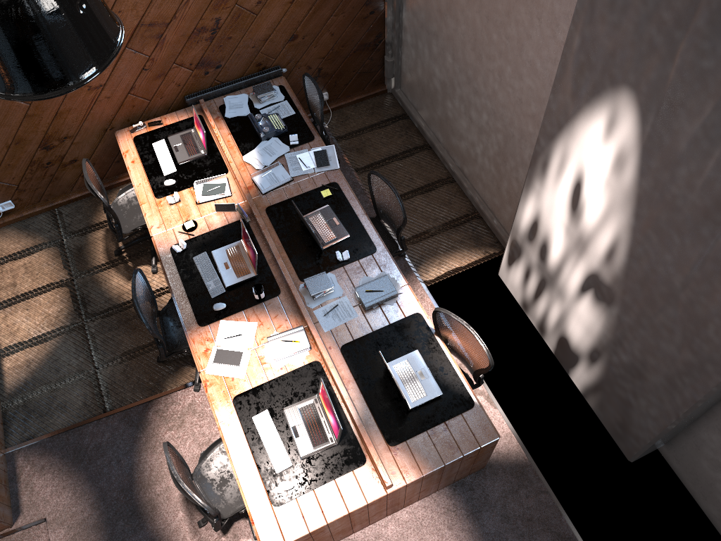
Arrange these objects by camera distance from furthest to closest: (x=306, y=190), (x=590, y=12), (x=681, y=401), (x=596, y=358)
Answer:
(x=306, y=190), (x=596, y=358), (x=681, y=401), (x=590, y=12)

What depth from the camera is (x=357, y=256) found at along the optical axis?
5.10m

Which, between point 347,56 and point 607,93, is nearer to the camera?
point 607,93

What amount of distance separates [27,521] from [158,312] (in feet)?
6.04

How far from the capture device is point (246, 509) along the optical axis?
408 centimetres

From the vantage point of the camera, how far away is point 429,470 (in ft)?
13.7

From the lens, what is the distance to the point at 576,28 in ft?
11.3

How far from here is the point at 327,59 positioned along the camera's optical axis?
6.54 metres

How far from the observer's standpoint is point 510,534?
182 inches

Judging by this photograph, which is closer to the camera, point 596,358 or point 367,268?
point 596,358

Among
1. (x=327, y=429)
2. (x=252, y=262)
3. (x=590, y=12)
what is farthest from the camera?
(x=252, y=262)

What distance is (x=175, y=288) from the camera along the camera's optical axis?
16.4 ft

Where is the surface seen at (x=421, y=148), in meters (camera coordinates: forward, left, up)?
(6.73, -0.66, 1.31)

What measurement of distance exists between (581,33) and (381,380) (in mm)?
2589

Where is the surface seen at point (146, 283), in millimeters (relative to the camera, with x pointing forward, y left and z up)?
(4898, 1682, -102)

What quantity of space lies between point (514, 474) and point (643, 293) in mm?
1865

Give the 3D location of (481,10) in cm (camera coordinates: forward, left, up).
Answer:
(488, -95, 203)

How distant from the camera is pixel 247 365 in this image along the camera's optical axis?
15.1ft

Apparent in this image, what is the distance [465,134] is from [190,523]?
414cm

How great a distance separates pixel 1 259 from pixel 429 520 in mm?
4716

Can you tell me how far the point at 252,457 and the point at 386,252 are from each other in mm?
1917

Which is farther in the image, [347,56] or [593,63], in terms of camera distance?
[347,56]

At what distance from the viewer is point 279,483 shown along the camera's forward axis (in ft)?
13.5
